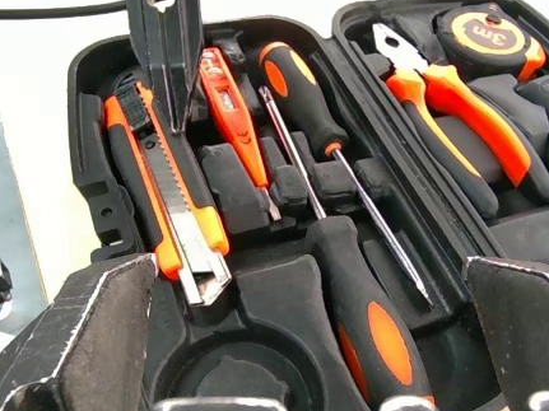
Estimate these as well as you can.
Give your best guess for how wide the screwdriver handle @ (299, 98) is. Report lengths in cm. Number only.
2

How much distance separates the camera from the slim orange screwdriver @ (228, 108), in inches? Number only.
10

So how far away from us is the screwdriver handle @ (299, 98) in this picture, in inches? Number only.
10

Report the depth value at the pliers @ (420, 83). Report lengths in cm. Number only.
27

